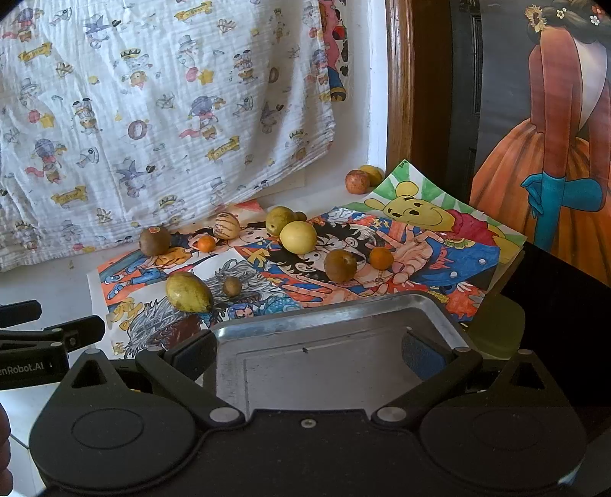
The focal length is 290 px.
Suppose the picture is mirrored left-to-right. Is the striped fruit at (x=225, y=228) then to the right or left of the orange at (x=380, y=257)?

right

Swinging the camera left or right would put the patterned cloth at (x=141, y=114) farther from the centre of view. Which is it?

right

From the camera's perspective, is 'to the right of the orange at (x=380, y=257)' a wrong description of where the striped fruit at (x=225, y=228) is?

yes

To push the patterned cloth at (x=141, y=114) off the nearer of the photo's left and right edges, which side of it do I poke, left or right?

right

